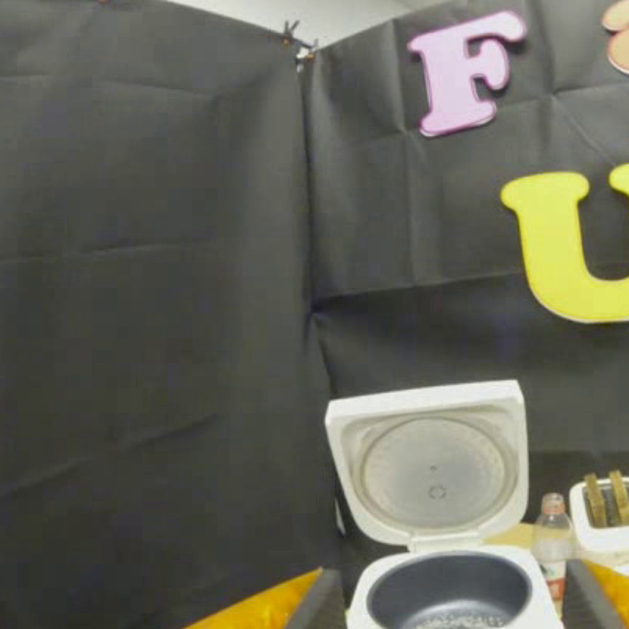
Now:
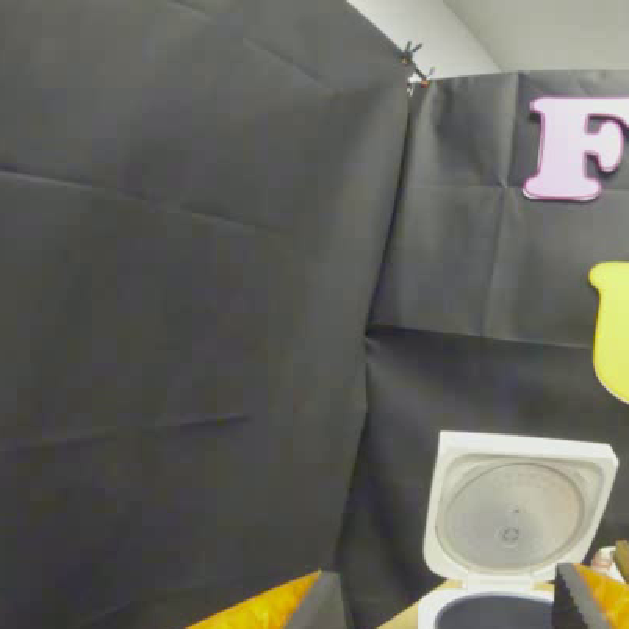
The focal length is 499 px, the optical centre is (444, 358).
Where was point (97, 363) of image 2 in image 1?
[52, 404]
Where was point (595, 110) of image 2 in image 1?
[471, 33]
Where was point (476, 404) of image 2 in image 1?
[427, 354]
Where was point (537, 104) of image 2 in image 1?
[414, 44]
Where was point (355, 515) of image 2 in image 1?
hidden
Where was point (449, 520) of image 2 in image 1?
[369, 486]
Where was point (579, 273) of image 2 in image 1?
[493, 197]
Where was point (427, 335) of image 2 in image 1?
[370, 298]
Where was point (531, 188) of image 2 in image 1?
[427, 126]
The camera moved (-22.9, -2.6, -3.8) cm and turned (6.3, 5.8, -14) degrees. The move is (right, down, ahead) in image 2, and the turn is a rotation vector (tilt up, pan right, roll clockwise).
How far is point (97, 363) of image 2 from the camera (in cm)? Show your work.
Same point in image 1: (52, 404)
Lens distortion: too large to triangulate
Depth by eye ≈ 63.4 cm
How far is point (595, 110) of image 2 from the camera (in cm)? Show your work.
Same point in image 1: (471, 33)
Lens distortion: too large to triangulate
Depth by eye ≈ 112.5 cm
